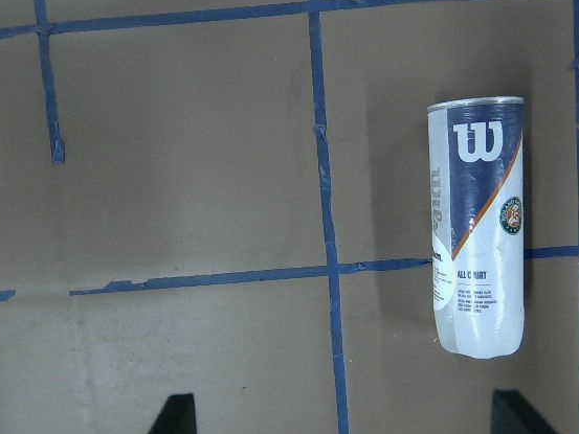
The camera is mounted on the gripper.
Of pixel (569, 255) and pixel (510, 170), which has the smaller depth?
pixel (510, 170)
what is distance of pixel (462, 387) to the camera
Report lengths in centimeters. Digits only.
46.4
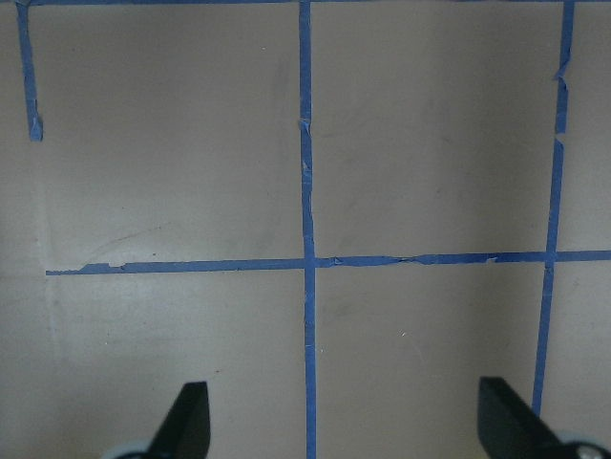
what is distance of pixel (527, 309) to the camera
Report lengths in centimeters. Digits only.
44.4
